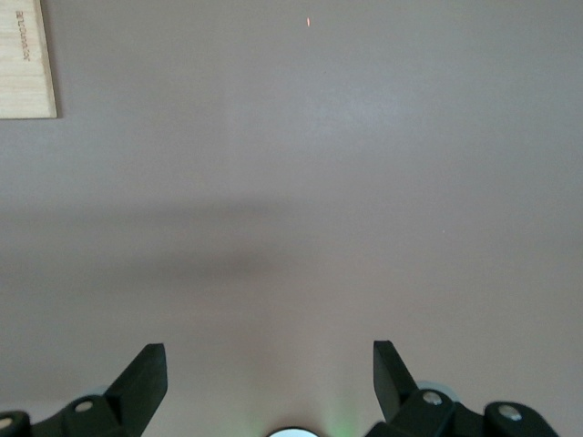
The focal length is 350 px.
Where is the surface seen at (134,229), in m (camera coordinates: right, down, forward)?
(-0.280, 0.017, 0.616)

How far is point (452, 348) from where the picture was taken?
2.162ft

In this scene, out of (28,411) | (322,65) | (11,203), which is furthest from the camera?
(28,411)

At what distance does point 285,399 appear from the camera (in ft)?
2.236

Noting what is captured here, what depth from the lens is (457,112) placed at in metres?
0.576

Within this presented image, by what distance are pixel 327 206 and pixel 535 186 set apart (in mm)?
358

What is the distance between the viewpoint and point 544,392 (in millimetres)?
677

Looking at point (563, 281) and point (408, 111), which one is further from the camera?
point (563, 281)

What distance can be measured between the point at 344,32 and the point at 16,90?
1.739ft

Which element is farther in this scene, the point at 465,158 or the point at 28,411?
the point at 28,411

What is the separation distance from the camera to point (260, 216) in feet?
2.004

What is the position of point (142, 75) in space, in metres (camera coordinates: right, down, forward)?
(-0.244, -0.234, 0.566)

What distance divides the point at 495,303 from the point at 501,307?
1.5 cm

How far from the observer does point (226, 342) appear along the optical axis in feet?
2.159

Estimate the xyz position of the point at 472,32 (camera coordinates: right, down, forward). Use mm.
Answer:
(282, -297, 552)

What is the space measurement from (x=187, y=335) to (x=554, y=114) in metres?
0.744

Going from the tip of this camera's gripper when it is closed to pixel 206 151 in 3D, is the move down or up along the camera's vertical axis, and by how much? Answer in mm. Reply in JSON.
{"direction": "up", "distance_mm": 174}

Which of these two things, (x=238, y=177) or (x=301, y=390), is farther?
(x=301, y=390)

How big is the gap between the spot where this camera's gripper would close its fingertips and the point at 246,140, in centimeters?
46.9

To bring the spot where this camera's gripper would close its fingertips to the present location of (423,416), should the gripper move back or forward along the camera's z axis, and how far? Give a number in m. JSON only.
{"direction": "back", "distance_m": 0.065}

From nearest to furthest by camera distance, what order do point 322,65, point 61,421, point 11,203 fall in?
point 61,421
point 322,65
point 11,203

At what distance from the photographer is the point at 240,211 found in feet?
1.999

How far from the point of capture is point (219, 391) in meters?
0.679

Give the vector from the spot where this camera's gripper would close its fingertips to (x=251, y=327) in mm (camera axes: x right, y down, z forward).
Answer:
(-67, 139, 488)

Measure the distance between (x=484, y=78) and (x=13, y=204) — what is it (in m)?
0.822

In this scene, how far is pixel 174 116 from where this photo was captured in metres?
0.578

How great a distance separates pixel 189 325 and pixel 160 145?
0.329 m
